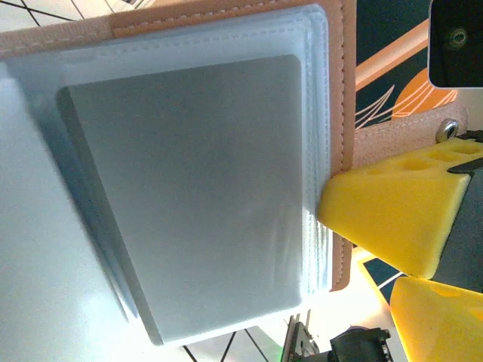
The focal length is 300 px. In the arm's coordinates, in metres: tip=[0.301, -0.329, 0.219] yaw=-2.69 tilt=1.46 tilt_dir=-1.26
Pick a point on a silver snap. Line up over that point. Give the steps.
Silver snap: at (447, 132)
Spot straight below the gripper: (198, 312)
Error right in the picture ≈ 0.020 m
Error up in the picture ≈ 0.044 m
Picture right, in the arm's axes = (cos(yaw), sin(yaw)) = (cos(-2.69), sin(-2.69)) = (-0.900, -0.436)
Picture up, in the arm's axes = (-sin(yaw), cos(yaw)) = (0.436, -0.900)
Move = error right × picture right + error up × picture up = 0.020 × (-0.900, -0.436) + 0.044 × (0.436, -0.900) = (0.001, -0.048) m
Goal = tip + move = (0.301, -0.329) + (0.001, -0.048) = (0.302, -0.377) m
Distance to move = √(0.001² + (-0.048)²) = 0.048 m
Lined up before the move (within 0.02 m)? 0.048 ≥ 0.02, so no
